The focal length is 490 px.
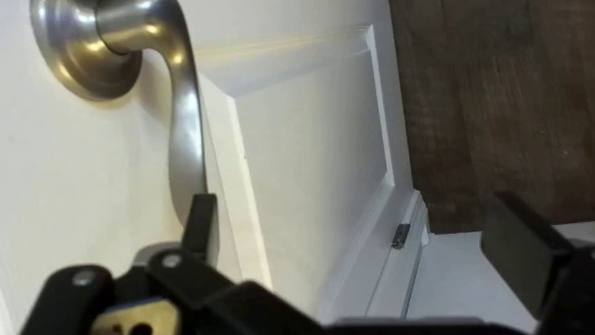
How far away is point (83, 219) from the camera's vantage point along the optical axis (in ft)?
0.713

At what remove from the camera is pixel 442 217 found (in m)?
1.153

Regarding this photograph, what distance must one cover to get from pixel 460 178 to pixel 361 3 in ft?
1.609

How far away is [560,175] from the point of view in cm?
105.3

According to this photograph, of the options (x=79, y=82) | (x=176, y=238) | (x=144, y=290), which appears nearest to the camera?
(x=144, y=290)

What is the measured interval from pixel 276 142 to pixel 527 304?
316 mm

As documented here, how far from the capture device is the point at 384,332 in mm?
96

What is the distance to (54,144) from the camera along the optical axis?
205 millimetres

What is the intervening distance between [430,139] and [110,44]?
3.185ft

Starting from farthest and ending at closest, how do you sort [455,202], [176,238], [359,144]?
[455,202] → [359,144] → [176,238]

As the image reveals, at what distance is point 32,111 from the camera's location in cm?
19.6

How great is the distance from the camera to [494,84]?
104.3 centimetres

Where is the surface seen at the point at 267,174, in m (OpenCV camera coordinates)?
(-0.026, 0.006, 0.416)

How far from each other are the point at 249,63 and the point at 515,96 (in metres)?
0.799

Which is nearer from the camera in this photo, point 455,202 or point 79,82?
point 79,82

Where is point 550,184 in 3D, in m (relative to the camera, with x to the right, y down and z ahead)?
(0.519, 0.034, 1.064)

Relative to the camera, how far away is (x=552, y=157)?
1.047 m

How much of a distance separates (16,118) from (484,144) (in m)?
1.026

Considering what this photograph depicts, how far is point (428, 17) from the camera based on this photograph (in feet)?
3.432

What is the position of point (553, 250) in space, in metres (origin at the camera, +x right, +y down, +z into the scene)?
(0.065, 0.021, 0.131)

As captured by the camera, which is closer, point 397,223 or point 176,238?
point 176,238

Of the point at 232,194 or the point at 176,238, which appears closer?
the point at 176,238

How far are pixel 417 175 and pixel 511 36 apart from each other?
34.2 centimetres
